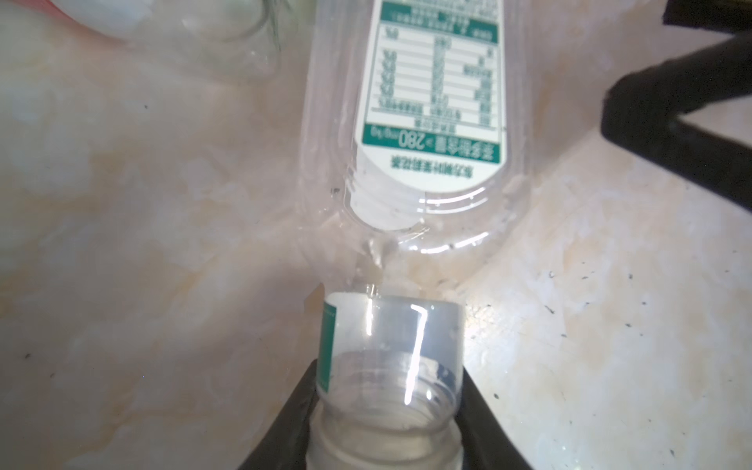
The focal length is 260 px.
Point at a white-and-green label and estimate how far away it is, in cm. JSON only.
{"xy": [432, 108], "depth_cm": 5.8}
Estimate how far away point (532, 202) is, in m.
0.147
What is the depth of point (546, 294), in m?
0.140
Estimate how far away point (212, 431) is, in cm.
10.1
